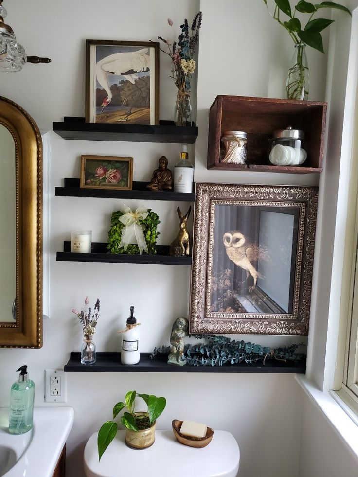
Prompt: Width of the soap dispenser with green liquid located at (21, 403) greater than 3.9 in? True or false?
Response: False.

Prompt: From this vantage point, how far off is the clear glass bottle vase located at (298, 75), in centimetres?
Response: 173.1 cm.

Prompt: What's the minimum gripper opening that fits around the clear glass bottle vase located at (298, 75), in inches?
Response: 2.6 in.

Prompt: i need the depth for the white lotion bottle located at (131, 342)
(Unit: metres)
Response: 1.804 m.

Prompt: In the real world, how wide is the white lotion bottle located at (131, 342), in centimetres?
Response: 5.5 cm.

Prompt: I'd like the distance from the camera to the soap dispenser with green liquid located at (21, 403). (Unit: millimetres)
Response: 1742 mm.

